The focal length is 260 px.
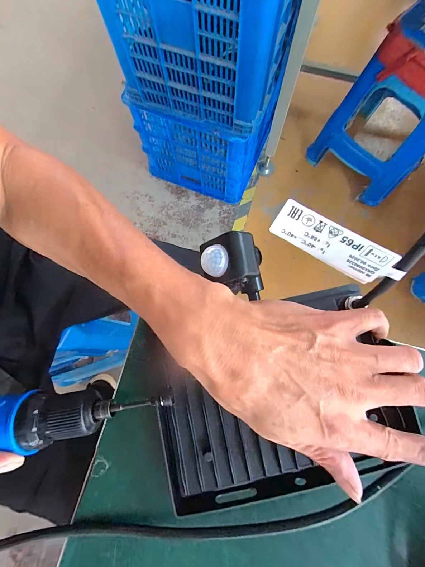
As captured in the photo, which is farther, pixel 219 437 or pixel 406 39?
pixel 406 39

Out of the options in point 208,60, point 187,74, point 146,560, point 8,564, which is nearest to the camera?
point 146,560

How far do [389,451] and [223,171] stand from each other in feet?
3.07

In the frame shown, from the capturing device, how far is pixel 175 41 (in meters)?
0.56

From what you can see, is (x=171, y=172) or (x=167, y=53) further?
(x=171, y=172)

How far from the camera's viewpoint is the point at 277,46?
0.61 metres

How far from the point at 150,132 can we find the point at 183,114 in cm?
19.4

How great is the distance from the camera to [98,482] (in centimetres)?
19.8

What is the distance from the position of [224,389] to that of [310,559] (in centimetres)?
15.7

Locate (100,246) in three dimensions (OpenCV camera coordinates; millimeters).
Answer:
(-78, -26, 182)

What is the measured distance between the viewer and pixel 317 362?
0.501ft

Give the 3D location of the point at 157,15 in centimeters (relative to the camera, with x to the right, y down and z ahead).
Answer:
(-11.2, -54.8, 53.1)

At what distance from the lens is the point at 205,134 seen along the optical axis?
0.79m

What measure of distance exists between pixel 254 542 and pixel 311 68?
1500mm

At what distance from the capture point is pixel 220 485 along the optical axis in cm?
18.1

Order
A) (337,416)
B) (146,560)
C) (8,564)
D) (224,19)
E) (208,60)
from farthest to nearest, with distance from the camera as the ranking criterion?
(8,564) > (208,60) > (224,19) > (146,560) > (337,416)

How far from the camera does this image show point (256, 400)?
0.475 feet

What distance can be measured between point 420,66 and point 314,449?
97.7 centimetres

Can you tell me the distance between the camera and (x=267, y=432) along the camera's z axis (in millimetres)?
149

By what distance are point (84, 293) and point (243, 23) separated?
57.1cm

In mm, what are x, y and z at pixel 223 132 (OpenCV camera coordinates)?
(32, -437, 753)

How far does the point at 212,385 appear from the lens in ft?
0.50

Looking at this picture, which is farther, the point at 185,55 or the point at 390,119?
the point at 390,119
